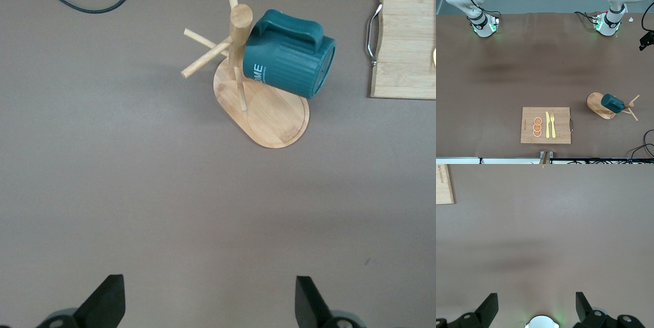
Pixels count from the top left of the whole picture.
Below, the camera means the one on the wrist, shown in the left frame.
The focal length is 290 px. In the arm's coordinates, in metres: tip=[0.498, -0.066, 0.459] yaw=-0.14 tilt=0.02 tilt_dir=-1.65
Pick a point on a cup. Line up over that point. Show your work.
Cup: pixel (290, 56)
Where the gripper would land: (223, 188)
Gap right in the image ≈ 0.088 m
Gap up in the image ≈ 0.190 m
Image right, in the arm's axes = (cos(yaw), sin(yaw)) = (cos(-0.14), sin(-0.14)) = (0.990, -0.140)
Image up, in the arm's axes = (-sin(yaw), cos(yaw)) = (0.140, 0.990)
Move = gap right × image right + gap up × image up = 0.088 × (0.990, -0.140) + 0.190 × (0.140, 0.990) = (0.114, 0.176) m
Target = tip + move = (0.498, -0.066) + (0.114, 0.176) = (0.612, 0.110) m
Distance to move = √(0.114² + 0.176²) = 0.210 m
Lined up already (within 0.02 m)? 0.210 ≥ 0.02, so no
